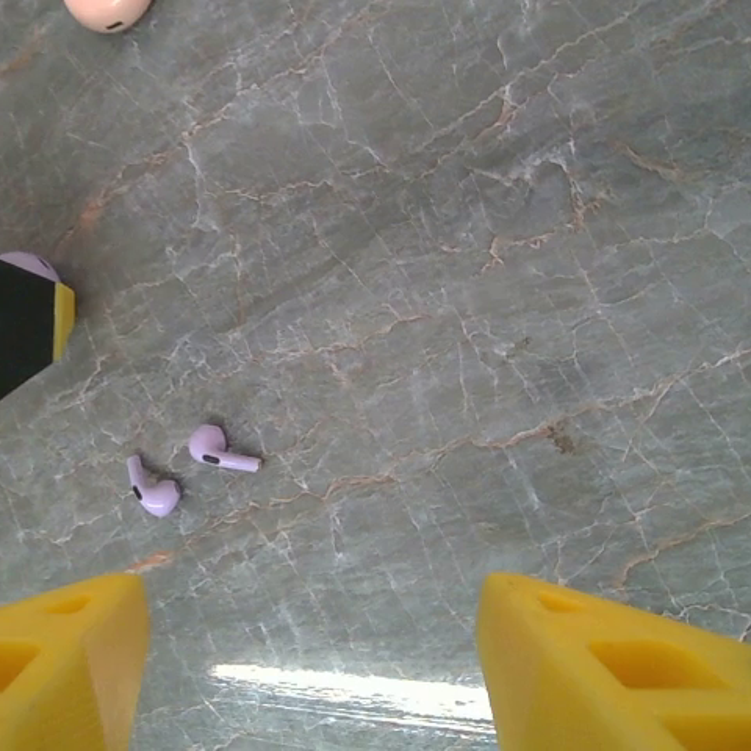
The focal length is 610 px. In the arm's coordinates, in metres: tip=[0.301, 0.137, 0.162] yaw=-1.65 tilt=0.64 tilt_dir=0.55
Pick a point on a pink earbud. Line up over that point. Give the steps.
Pink earbud: at (158, 496)
Going straight down, the gripper lands at: (468, 482)
Error right in the picture ~ -0.130 m
Error up in the picture ~ -0.010 m
Picture right, in the arm's axes = (cos(yaw), sin(yaw)) = (cos(-1.65), sin(-1.65)) = (-0.079, -0.997)
Picture up, in the arm's axes = (-sin(yaw), cos(yaw)) = (0.997, -0.079)
Move = error right * picture right + error up * picture up = -0.130 * (-0.079, -0.997) + (-0.010) * (0.997, -0.079) = (0.000, 0.130) m
Target = tip + move = (0.301, 0.137) + (0.000, 0.130) = (0.301, 0.267) m
Distance to move = sqrt(0.000**2 + 0.130**2) = 0.130 m
Already lined up (within 0.02 m)? 0.130 >= 0.02, so no
